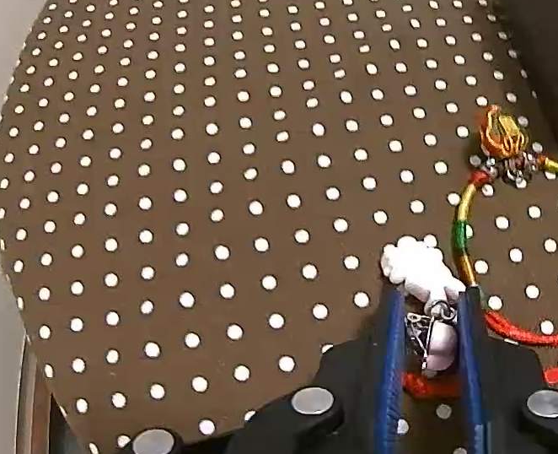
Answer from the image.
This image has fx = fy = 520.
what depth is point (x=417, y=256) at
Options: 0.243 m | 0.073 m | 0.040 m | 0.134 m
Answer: 0.134 m
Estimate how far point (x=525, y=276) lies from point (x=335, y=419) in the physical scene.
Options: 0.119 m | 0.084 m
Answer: 0.084 m
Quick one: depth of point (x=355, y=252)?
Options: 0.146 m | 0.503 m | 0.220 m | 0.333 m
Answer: 0.146 m
